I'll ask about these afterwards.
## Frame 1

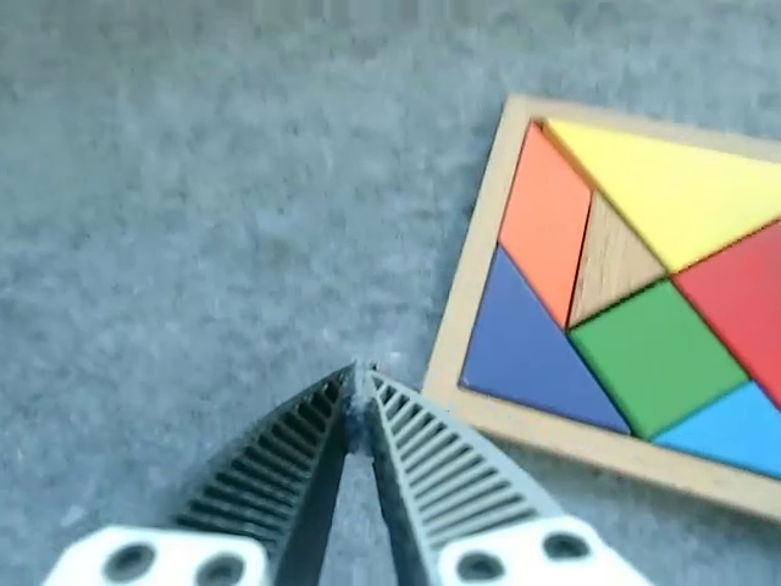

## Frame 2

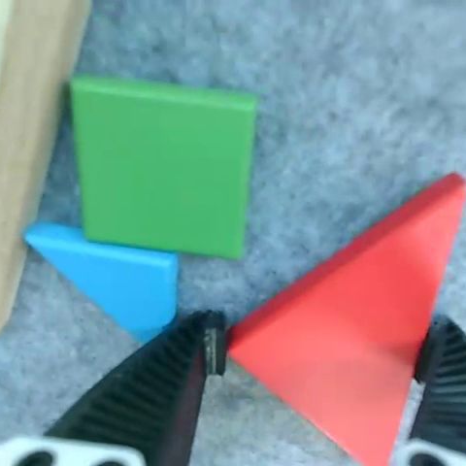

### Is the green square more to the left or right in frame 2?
Left.

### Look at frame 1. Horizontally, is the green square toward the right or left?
Right.

